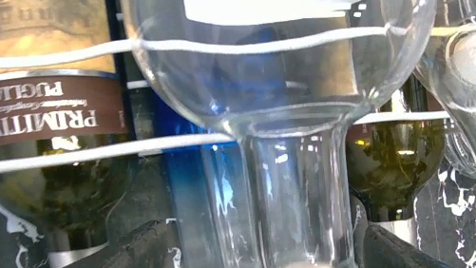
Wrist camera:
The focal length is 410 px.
Which side edge of the image is the wine rack seen at <147, 146> not close to, left or right?
Answer:
right
If someone accidentally deleted half the image and the part of the wine rack seen at <147, 146> survived, which half went, left or right?
Answer:
right
